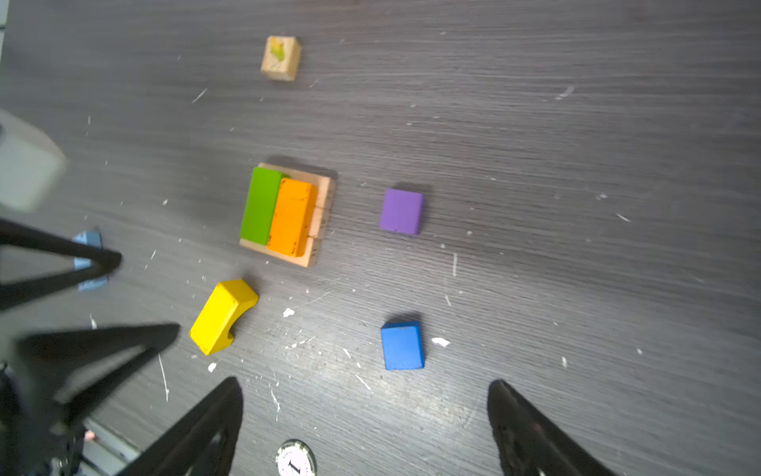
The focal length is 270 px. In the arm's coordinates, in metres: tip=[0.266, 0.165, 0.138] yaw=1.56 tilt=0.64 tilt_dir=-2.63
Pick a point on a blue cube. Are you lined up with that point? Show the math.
Blue cube: pixel (402, 346)
Going straight down, the gripper lands at: (414, 323)
Error right in the image ≈ -0.009 m
Error up in the image ≈ -0.016 m
Image right, in the arm's axes = (cos(yaw), sin(yaw)) = (cos(1.56), sin(1.56)) = (0.011, 1.000)
Image up, in the arm's axes = (-sin(yaw), cos(yaw)) = (-1.000, 0.011)
Move = error right · image right + error up · image up = -0.009 · (0.011, 1.000) + (-0.016) · (-1.000, 0.011) = (0.016, -0.009) m
Target = tip + move = (0.266, 0.165) + (0.016, -0.009) = (0.282, 0.156) m
Length of the move = √(0.016² + (-0.009)²) = 0.018 m
Lined up (within 0.02 m)? 0.018 < 0.02, so yes
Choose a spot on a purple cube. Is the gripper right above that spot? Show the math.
Purple cube: pixel (400, 210)
Going straight down, the gripper lands at: (414, 323)
Error right in the image ≈ -0.008 m
Error up in the image ≈ 0.080 m
Image right, in the arm's axes = (cos(yaw), sin(yaw)) = (cos(1.56), sin(1.56)) = (0.011, 1.000)
Image up, in the arm's axes = (-sin(yaw), cos(yaw)) = (-1.000, 0.011)
Move = error right · image right + error up · image up = -0.008 · (0.011, 1.000) + 0.080 · (-1.000, 0.011) = (-0.080, -0.007) m
Target = tip + move = (0.266, 0.165) + (-0.080, -0.007) = (0.186, 0.158) m
Length of the move = √((-0.080)² + (-0.007)²) = 0.080 m
Lined up (within 0.02 m)? 0.080 ≥ 0.02, so no
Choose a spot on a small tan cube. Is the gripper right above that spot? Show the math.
Small tan cube: pixel (282, 58)
Going straight down, the gripper lands at: (414, 323)
Error right in the image ≈ -0.114 m
Error up in the image ≈ 0.219 m
Image right, in the arm's axes = (cos(yaw), sin(yaw)) = (cos(1.56), sin(1.56)) = (0.011, 1.000)
Image up, in the arm's axes = (-sin(yaw), cos(yaw)) = (-1.000, 0.011)
Move = error right · image right + error up · image up = -0.114 · (0.011, 1.000) + 0.219 · (-1.000, 0.011) = (-0.220, -0.112) m
Target = tip + move = (0.266, 0.165) + (-0.220, -0.112) = (0.046, 0.053) m
Length of the move = √((-0.220)² + (-0.112)²) = 0.247 m
Lined up (within 0.02 m)? 0.247 ≥ 0.02, so no
